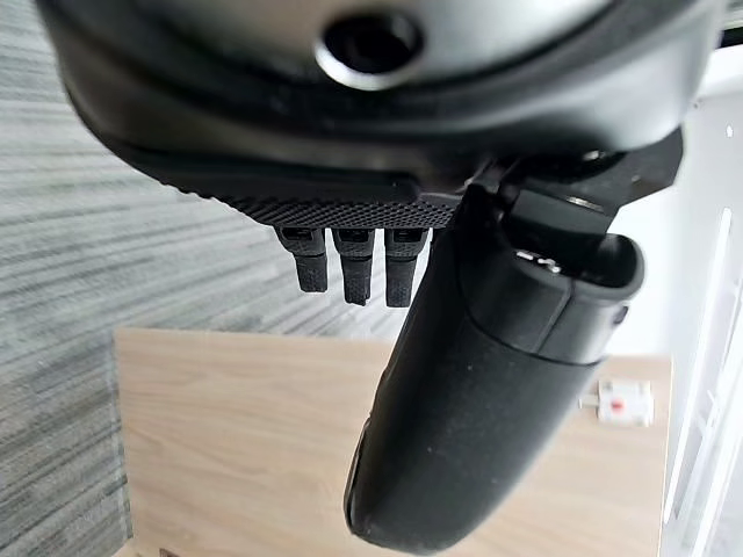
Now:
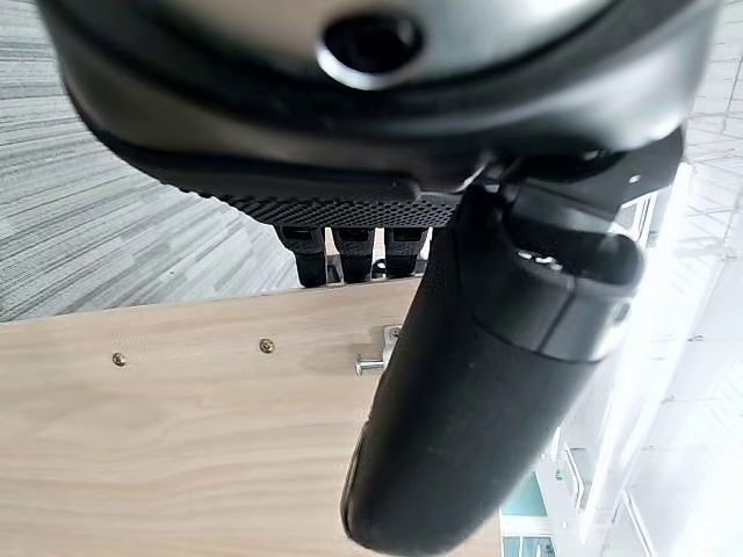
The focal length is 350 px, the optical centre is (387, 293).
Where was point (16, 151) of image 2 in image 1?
hidden
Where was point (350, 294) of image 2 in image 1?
hidden
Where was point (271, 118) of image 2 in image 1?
on the gripper
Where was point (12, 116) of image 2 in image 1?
hidden
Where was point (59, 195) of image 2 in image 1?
hidden
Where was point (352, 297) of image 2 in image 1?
hidden
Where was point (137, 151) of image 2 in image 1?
on the gripper
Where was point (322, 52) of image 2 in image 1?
on the gripper
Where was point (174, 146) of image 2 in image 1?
on the gripper
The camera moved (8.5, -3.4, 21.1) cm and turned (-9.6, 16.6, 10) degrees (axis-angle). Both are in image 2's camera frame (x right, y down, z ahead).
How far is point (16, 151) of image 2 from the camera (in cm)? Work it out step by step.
In image 1: hidden, so can't triangulate
Depth by eye ≈ 75.2 cm
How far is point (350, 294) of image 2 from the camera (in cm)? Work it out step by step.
In image 1: hidden, so can't triangulate
Depth by eye ≈ 16.9 cm
